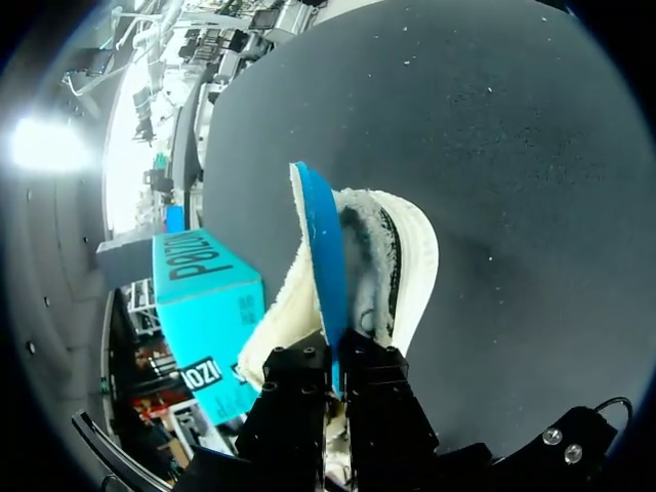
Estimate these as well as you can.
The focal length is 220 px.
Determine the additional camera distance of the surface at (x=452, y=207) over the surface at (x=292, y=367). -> 39 mm.
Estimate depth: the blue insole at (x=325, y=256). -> 93 mm.
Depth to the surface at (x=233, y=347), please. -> 273 mm.
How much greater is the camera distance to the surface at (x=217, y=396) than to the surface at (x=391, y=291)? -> 154 mm.
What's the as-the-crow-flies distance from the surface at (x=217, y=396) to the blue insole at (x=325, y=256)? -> 345 mm.
